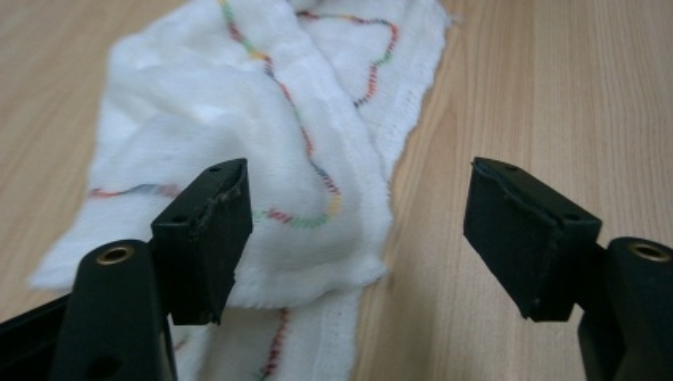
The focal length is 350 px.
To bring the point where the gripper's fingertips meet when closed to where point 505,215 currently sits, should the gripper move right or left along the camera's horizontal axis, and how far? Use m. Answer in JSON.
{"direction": "right", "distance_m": 0.031}

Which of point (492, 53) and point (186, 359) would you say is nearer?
point (186, 359)

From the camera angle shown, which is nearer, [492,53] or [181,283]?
[181,283]

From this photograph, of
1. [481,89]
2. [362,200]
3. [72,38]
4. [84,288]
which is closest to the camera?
[84,288]

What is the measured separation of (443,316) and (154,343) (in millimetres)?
106

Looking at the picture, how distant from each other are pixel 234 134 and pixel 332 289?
0.267ft

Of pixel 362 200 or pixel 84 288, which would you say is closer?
pixel 84 288

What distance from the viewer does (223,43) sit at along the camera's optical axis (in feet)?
0.64

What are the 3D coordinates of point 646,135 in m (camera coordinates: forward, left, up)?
(0.157, -0.142, 0.025)

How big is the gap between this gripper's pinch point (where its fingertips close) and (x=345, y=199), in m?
0.04

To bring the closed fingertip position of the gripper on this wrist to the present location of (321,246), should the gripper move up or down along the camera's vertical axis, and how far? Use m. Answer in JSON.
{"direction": "down", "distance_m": 0.021}

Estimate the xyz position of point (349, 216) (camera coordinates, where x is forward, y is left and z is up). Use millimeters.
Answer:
(150, -6, -11)

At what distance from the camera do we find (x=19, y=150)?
0.18m

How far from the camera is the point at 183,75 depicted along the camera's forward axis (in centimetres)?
16.9

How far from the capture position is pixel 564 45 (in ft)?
0.61

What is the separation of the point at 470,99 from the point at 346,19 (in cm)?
9.2

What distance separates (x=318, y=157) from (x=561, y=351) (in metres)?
0.12

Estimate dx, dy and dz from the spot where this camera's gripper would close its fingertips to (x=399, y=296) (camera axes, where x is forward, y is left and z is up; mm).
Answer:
(22, -14, -39)

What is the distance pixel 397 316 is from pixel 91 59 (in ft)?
0.76

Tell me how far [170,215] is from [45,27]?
25.3cm

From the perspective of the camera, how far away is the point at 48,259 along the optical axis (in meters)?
0.14

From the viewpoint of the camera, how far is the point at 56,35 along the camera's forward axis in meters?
0.23

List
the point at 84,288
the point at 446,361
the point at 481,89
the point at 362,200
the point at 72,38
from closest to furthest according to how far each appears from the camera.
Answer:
the point at 84,288, the point at 446,361, the point at 362,200, the point at 481,89, the point at 72,38

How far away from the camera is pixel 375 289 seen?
0.14 m

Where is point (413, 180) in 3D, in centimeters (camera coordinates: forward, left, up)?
(15.6, -3.5, 0.5)

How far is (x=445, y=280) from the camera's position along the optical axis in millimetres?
135

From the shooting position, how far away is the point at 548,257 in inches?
2.75
